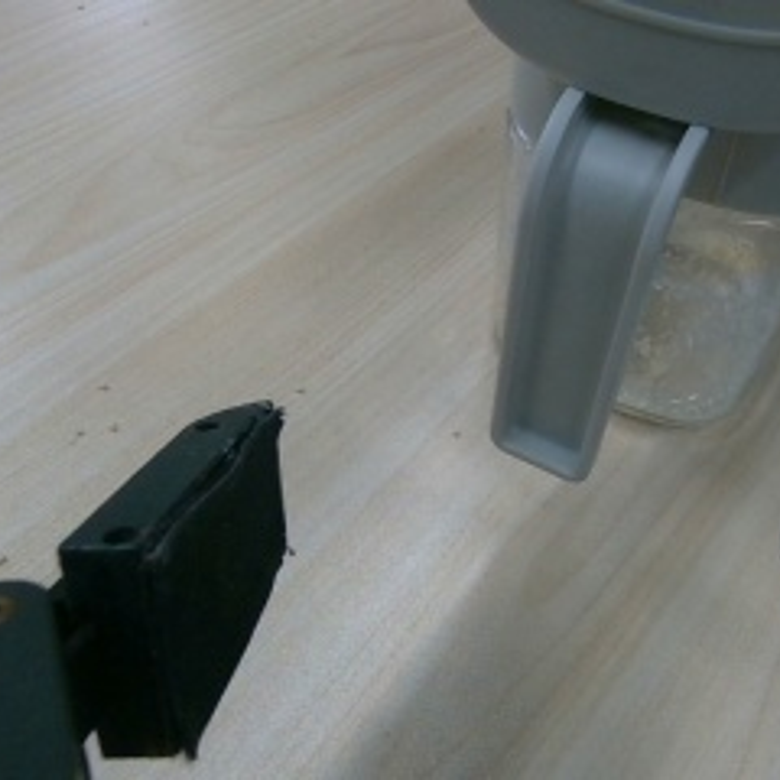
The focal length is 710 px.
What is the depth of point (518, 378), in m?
0.134
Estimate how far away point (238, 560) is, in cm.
8.4
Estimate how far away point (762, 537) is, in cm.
16.3
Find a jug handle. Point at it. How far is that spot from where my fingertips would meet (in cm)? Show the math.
Where the fingertips would meet: at (541, 437), depth ≈ 11.4 cm
Jug handle: at (615, 154), depth ≈ 10.7 cm
Ahead = object depth − fingertip depth = 10.7 − 11.4 = -0.7 cm
Right of the fingertips ≈ 1.1 cm
Down from the fingertips ≈ -4.3 cm
Straight-line distance = √(ahead² + right² + down²) = √((-0.7)² + 1.1² + (-4.3)²) = 4.5 cm
